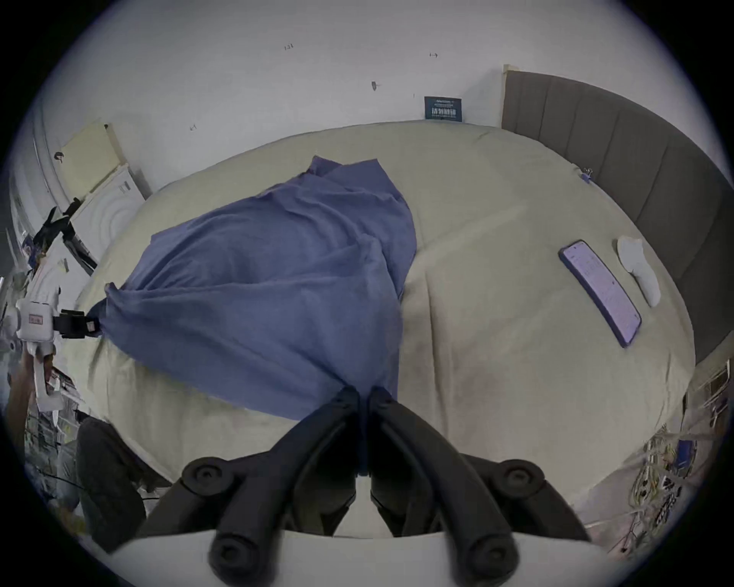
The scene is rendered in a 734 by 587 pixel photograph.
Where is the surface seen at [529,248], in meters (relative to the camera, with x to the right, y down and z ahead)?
(0.207, -0.058, 0.224)

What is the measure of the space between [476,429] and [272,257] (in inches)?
10.72

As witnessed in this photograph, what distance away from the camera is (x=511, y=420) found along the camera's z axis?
5.14 inches

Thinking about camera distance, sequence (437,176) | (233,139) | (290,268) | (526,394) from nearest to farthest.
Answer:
(526,394)
(290,268)
(437,176)
(233,139)

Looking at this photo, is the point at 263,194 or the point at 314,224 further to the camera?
the point at 263,194

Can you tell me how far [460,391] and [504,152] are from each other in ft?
1.90

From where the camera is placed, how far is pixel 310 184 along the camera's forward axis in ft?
0.97

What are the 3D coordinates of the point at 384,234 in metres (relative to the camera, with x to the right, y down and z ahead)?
(0.019, -0.066, 0.234)

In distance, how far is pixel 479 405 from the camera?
14.3 centimetres

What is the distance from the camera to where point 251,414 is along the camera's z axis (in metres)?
0.16

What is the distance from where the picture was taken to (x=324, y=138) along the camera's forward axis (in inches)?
25.78

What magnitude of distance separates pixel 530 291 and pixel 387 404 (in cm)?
20.6

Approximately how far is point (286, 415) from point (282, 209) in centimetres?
26.4

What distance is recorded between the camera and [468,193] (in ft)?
0.98

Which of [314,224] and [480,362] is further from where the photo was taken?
[314,224]

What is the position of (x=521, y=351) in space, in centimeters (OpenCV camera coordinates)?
(14.0, 5.2, 16.1)

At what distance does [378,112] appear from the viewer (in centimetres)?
75.3

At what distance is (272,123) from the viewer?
761 millimetres

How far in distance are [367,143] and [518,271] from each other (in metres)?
0.54

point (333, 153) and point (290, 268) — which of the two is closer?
point (290, 268)

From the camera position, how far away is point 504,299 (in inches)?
7.58

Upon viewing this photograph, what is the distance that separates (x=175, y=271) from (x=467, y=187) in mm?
491

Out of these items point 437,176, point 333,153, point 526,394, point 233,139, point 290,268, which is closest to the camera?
point 526,394
